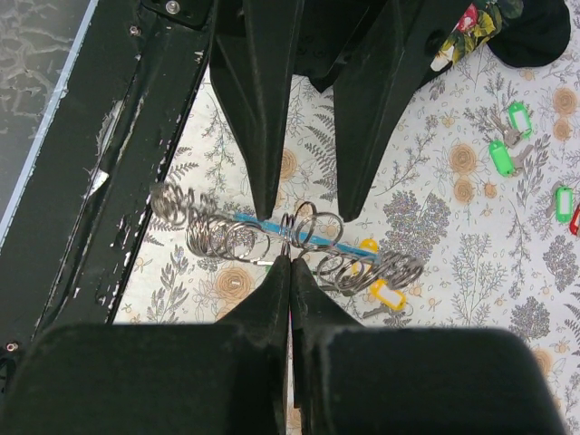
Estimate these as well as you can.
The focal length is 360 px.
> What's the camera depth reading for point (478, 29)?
About 416 mm.
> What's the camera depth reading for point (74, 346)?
About 33 mm.
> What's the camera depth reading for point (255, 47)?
About 117 mm.
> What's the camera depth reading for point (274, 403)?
About 63 mm.
